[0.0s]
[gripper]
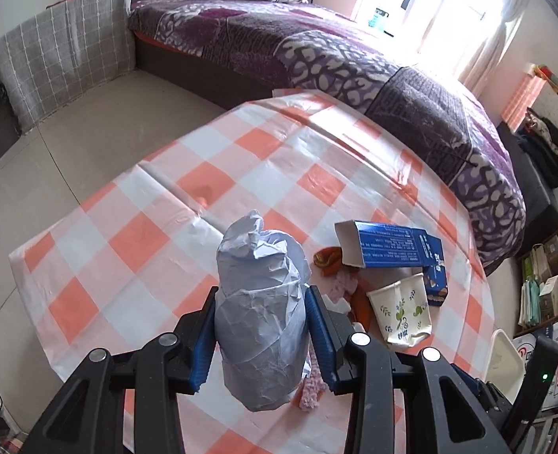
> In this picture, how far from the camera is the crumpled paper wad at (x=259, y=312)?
~84 mm
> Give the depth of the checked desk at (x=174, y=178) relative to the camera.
~285 mm
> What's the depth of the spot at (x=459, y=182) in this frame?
~455 mm
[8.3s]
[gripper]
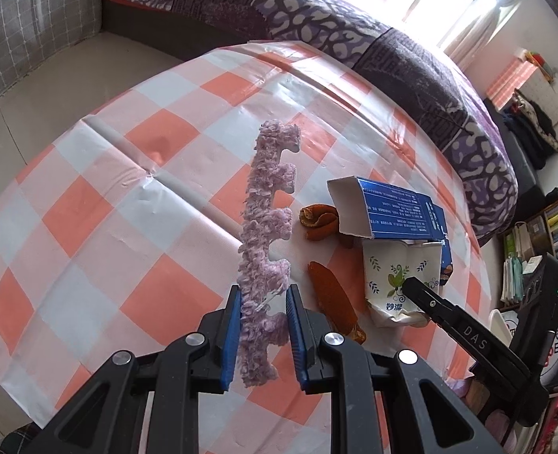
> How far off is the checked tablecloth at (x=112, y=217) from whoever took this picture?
~159 mm
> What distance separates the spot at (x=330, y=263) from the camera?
~211 mm
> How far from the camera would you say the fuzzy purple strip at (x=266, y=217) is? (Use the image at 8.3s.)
~126 mm
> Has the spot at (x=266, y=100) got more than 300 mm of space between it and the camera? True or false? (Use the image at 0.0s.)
true
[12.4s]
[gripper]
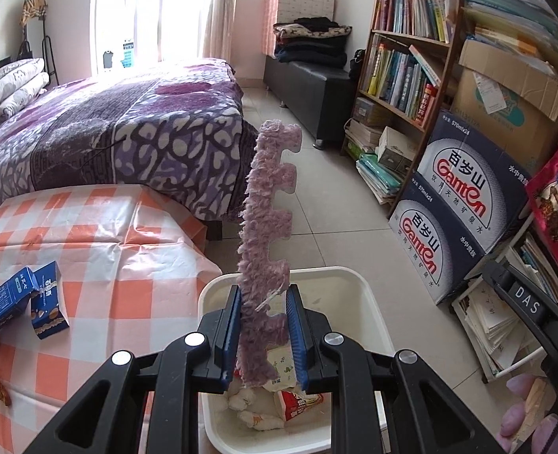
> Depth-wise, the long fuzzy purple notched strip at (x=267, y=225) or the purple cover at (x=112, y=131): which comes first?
the long fuzzy purple notched strip
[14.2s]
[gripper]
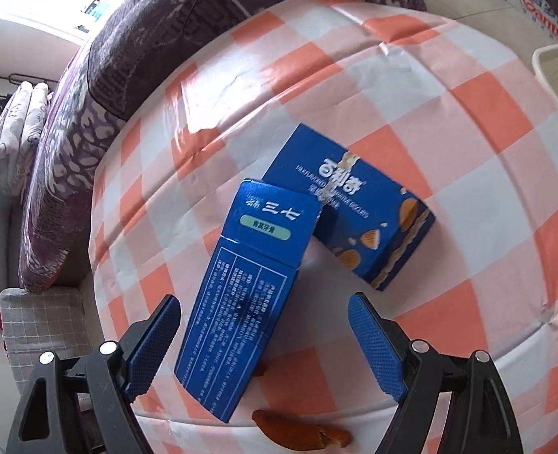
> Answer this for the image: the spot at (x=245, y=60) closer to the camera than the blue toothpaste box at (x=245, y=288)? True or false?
false
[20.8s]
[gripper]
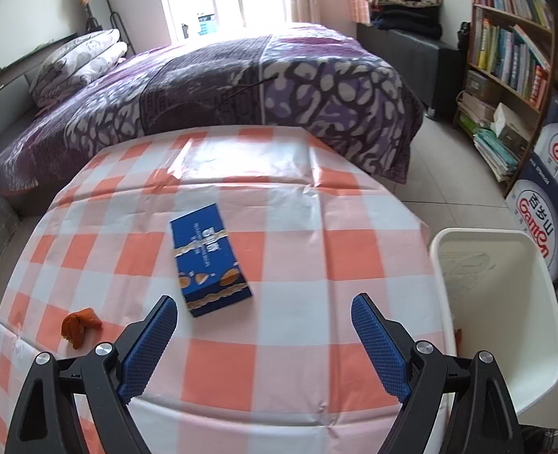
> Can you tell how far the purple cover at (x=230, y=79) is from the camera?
~388 mm
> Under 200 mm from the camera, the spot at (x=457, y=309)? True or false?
false
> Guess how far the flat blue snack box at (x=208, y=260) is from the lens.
~206 mm
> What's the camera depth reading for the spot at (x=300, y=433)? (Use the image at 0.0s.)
~173 mm
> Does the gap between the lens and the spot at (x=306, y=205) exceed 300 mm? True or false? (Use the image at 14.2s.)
false
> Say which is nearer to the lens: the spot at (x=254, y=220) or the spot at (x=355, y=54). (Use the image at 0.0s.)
the spot at (x=254, y=220)
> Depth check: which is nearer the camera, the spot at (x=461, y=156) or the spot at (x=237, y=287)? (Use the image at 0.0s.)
the spot at (x=237, y=287)
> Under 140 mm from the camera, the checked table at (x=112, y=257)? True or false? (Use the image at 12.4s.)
false
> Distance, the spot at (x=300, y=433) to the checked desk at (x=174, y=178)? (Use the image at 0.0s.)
~325 mm
